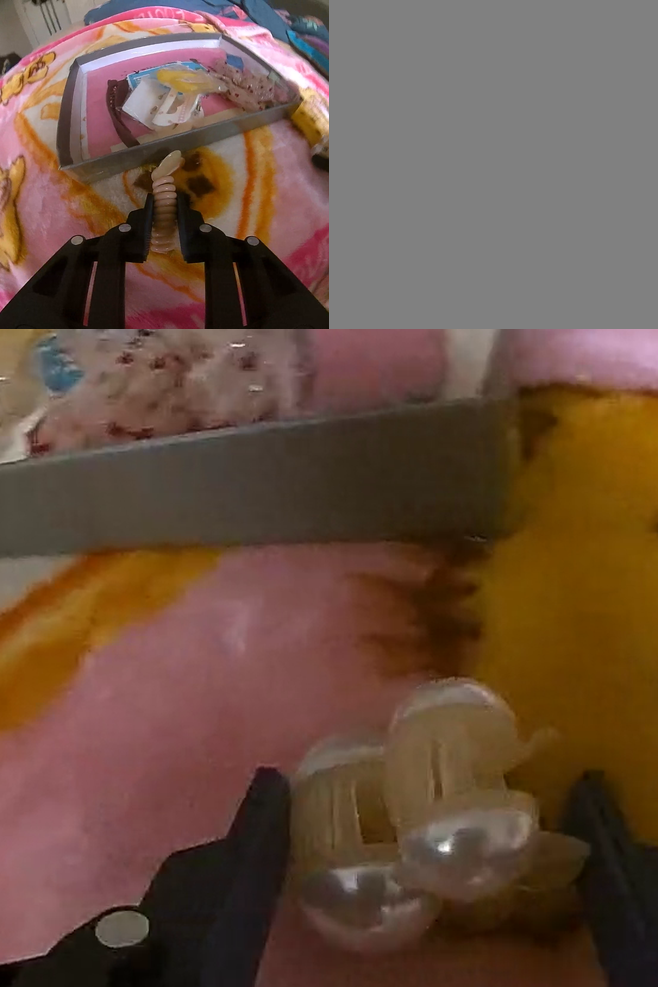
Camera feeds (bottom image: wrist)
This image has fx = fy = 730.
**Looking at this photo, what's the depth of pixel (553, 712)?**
The camera is 132 mm from pixel (553, 712).

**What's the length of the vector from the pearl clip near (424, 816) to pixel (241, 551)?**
It comes to 99 mm.

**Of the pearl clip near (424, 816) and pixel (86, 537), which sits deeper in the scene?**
It's pixel (86, 537).

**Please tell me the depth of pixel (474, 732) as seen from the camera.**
105 mm from the camera.

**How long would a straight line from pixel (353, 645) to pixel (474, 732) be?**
That's roughly 53 mm.

